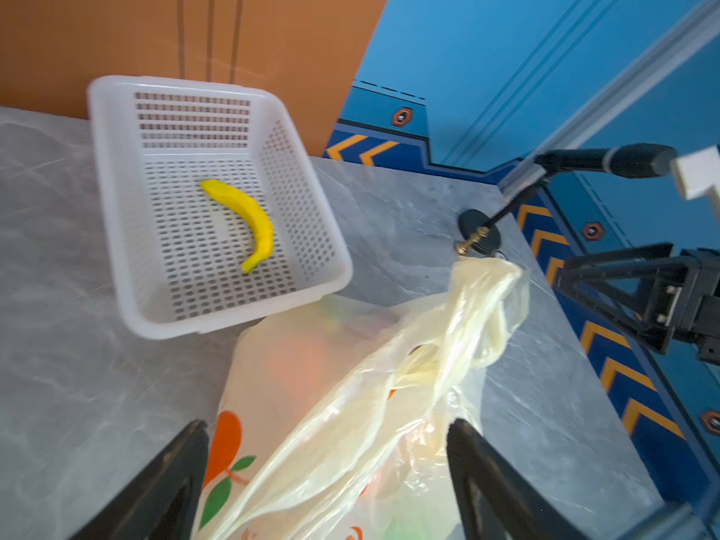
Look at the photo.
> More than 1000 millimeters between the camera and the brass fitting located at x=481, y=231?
No
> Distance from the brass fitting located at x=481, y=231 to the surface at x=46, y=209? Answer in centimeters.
Approximately 71.8 centimeters
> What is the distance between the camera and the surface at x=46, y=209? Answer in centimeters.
Approximately 34.8 centimeters
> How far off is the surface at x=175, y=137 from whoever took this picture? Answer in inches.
Approximately 17.8 inches
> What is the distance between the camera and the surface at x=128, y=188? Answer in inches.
Approximately 14.4 inches
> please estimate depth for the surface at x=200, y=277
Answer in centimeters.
Approximately 40.2 centimeters
